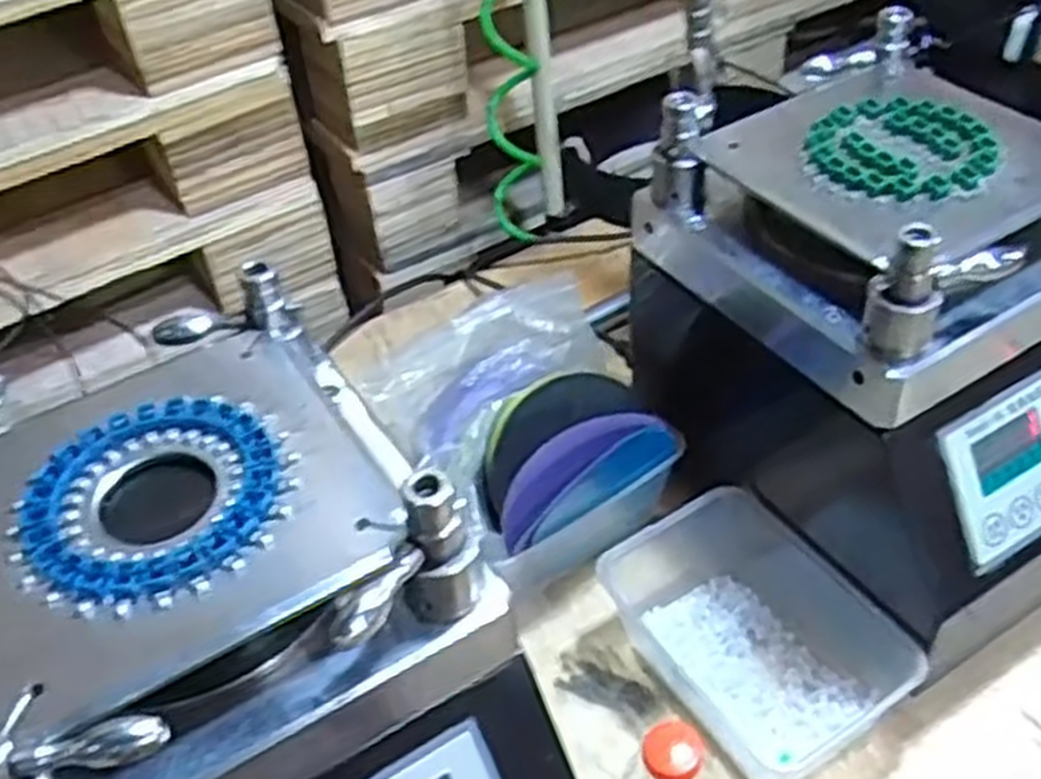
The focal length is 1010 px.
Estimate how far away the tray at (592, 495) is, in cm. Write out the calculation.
Edges: (545, 378), (544, 587)
Physical span ~ 14.3 cm
Span in pixels = sqrt((545 - 544)**2 + (587 - 378)**2) = 209 px
Distance from the camera = focal length * physical span / span in pixels = 1010 * 14.3 / 209 = 69.1 cm
